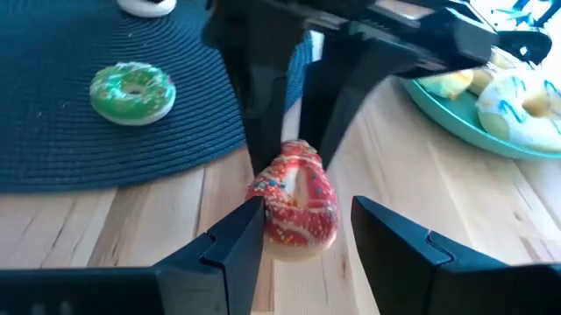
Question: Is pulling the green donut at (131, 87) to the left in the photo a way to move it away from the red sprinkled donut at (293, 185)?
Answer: Yes.

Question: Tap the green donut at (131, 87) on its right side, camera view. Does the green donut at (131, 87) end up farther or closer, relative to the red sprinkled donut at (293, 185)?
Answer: Farther.

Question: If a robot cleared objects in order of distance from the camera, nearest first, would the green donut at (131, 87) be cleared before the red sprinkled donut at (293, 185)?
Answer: No.

